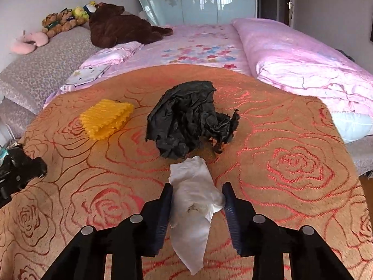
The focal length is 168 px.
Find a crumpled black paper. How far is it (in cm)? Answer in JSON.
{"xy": [186, 121], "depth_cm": 14.0}
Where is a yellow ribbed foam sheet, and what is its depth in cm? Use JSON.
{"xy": [106, 118], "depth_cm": 18.1}
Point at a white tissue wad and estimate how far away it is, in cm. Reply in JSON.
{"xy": [193, 213], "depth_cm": 9.5}
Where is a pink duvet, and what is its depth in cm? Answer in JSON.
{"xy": [308, 61], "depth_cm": 44.1}
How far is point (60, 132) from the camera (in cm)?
20.7
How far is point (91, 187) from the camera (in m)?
0.14
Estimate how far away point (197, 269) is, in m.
0.09
